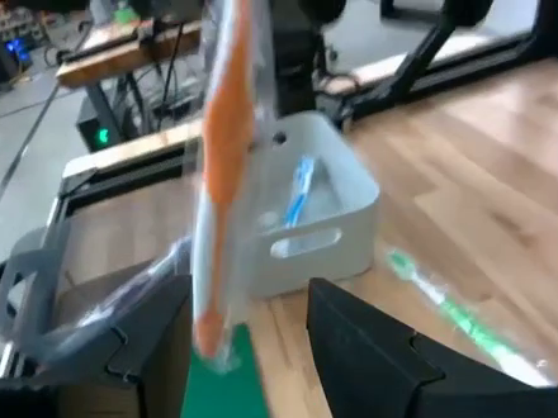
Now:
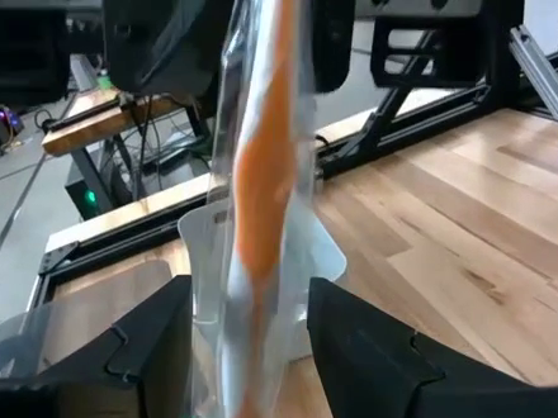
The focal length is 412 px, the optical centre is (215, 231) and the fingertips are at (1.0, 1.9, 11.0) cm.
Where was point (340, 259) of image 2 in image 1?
[372, 190]
